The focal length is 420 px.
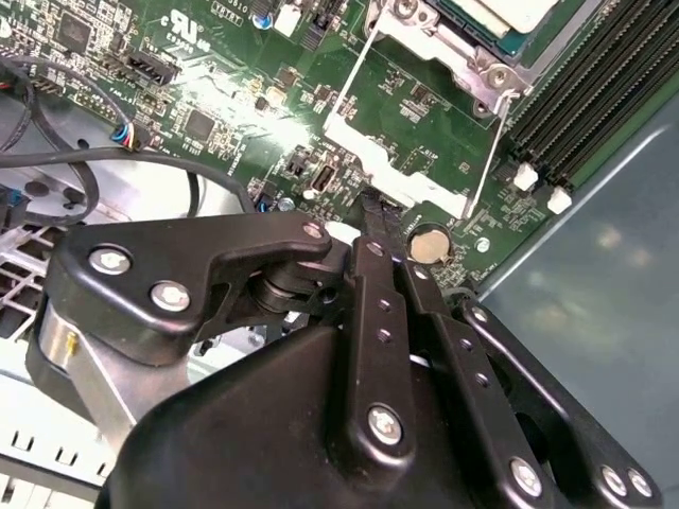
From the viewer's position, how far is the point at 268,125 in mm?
187

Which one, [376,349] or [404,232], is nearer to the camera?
[376,349]

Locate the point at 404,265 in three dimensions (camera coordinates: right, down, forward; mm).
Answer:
(21, 4, 129)

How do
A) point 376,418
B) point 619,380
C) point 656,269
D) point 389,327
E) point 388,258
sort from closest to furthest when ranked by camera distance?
1. point 376,418
2. point 389,327
3. point 388,258
4. point 656,269
5. point 619,380

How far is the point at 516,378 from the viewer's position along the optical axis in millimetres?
105

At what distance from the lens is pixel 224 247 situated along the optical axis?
0.295 feet

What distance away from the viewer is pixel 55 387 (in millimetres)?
79

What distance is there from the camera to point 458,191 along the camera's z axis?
0.20 m

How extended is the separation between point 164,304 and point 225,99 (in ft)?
0.45

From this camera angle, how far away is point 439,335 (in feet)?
0.31

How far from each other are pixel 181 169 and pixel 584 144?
179mm

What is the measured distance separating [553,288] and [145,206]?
21.5 cm

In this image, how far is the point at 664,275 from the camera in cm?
20.2

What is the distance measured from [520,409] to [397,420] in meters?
0.06

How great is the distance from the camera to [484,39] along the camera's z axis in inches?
6.31

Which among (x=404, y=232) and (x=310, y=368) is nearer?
(x=310, y=368)

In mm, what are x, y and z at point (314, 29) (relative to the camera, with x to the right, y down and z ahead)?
(-8, -80, 149)
